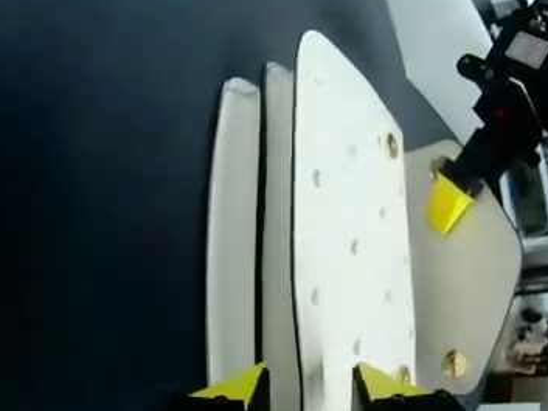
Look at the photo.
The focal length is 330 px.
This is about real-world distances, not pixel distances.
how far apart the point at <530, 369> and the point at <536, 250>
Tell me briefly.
~176.5 cm
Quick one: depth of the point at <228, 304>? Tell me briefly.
Its depth is about 15.0 cm.
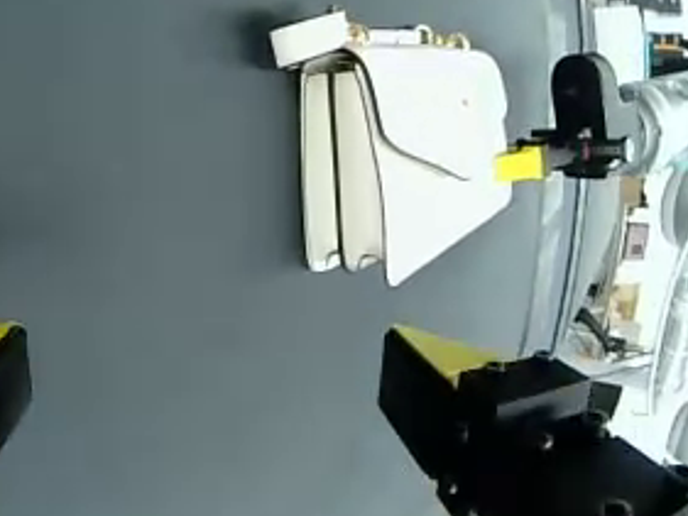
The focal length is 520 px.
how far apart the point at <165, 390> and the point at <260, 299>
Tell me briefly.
~7.9 cm
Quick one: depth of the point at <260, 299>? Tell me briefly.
Its depth is about 30.9 cm.
